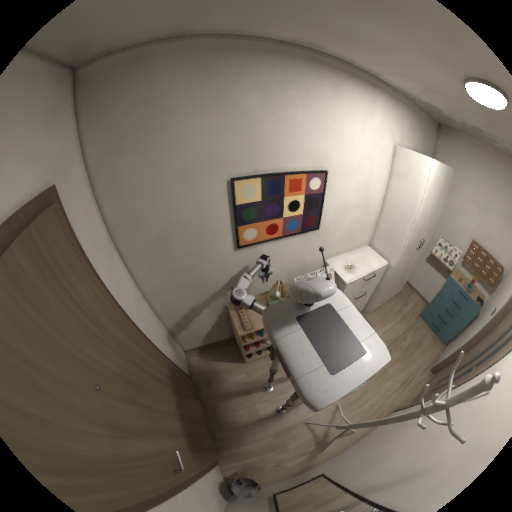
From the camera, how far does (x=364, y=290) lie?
1.85 meters

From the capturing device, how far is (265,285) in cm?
169.5

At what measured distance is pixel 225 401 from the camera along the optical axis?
4.935 ft

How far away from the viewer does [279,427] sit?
4.182 feet

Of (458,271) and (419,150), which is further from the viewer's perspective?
(458,271)

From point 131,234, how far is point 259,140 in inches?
36.72

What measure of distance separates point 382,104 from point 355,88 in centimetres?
36.5

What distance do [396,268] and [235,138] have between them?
203.8 cm

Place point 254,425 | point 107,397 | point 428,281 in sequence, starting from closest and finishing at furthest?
point 107,397
point 254,425
point 428,281

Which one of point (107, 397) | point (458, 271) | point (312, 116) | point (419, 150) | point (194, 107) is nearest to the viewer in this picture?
point (107, 397)

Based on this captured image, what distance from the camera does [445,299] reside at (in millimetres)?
1584

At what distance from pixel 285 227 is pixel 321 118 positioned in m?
0.82

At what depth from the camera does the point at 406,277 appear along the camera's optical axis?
2.19 m

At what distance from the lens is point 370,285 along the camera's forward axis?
185.1cm

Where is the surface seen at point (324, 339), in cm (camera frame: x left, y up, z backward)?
(-26.8, -32.7, -65.7)

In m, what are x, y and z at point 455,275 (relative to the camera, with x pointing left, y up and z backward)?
(-2.661, -0.260, -1.490)

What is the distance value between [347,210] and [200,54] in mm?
1592

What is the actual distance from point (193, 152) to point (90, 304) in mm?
863

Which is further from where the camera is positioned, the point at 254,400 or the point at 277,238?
the point at 254,400

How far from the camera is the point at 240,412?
1413 mm

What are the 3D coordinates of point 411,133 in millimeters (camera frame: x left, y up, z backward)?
(-1655, 1304, -1211)

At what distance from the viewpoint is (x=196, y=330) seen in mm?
1746

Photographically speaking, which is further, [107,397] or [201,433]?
[201,433]
